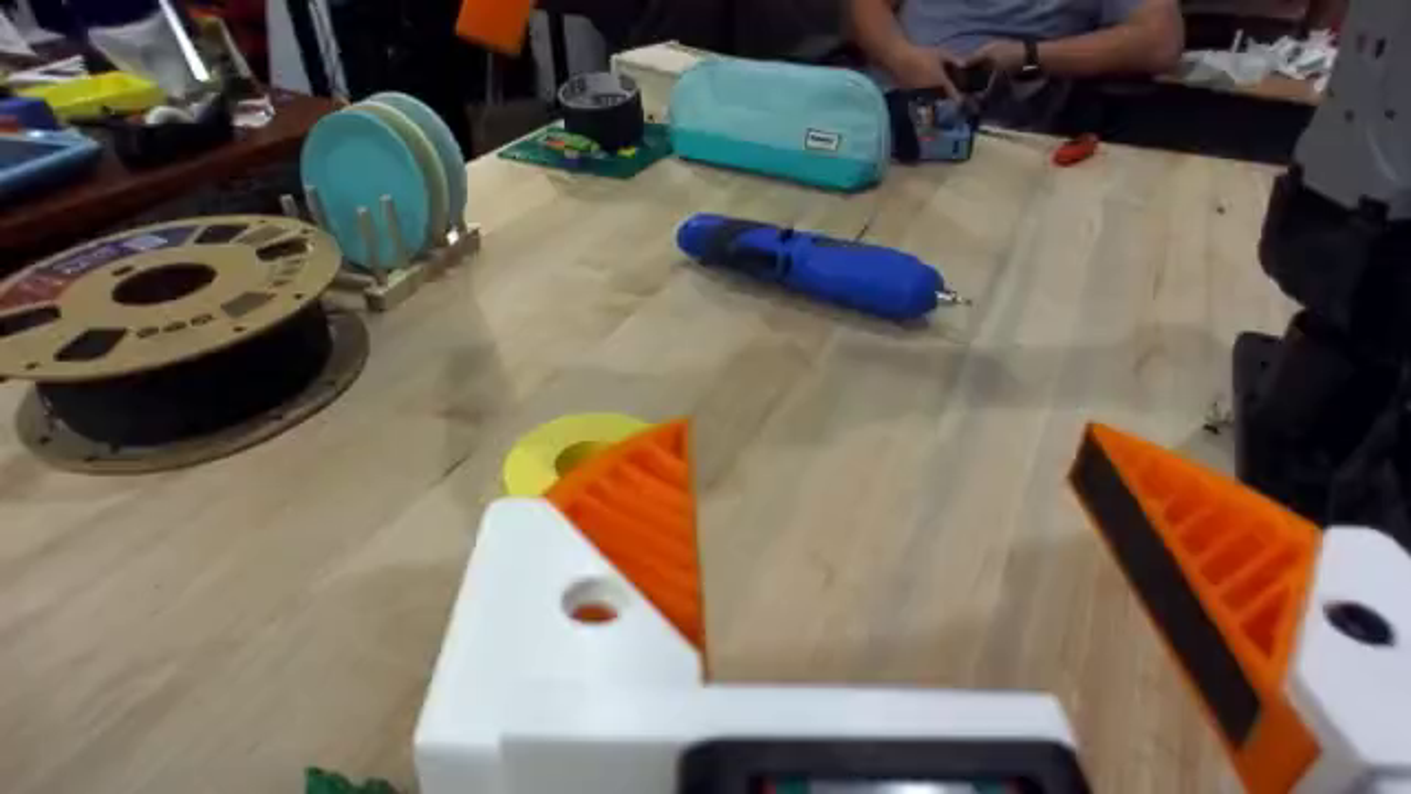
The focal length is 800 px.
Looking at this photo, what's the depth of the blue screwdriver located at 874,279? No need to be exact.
55 cm
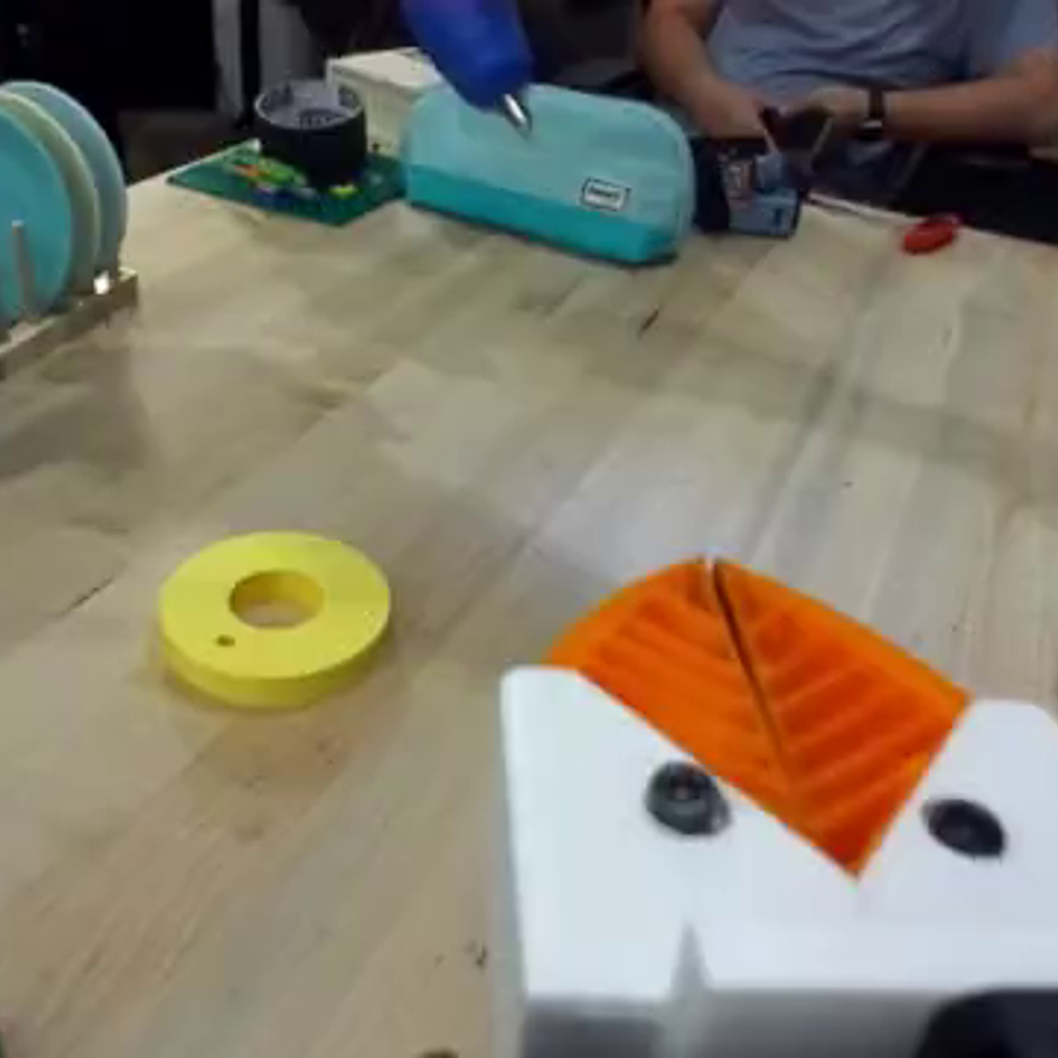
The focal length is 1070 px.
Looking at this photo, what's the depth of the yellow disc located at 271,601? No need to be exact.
43 cm
